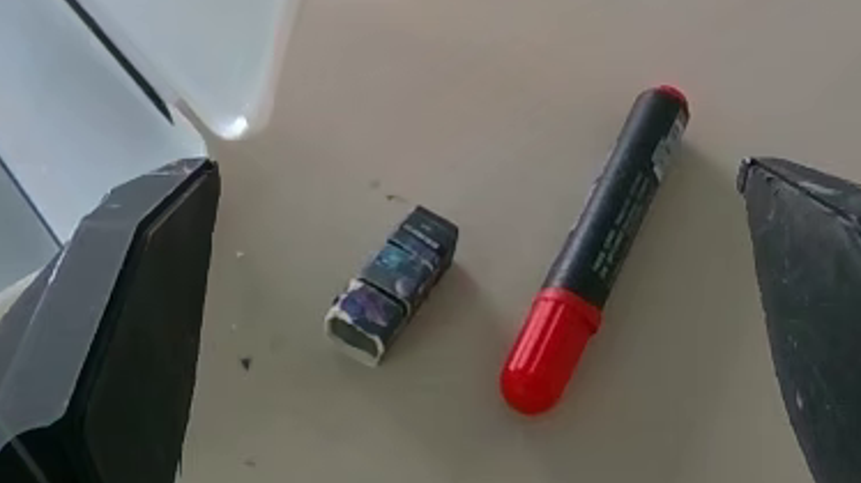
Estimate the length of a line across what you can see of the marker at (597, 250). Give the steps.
Actual size: about 1.6 cm
Edge pixels: (569, 236), (623, 263)
Apparent size = sqrt((623 - 569)^2 + (263 - 236)^2) = 60 px
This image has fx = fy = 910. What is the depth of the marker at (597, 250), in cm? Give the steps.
Distance = focal length * actual size / apparent size = 910 * 1.6 / 60 = 24.3 cm
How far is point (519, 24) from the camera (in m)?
0.329
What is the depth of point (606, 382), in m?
0.241
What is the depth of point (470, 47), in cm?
31.8
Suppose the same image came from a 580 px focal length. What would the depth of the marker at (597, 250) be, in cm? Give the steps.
Distance = focal length * actual size / apparent size = 580 * 1.6 / 60 = 15.5 cm
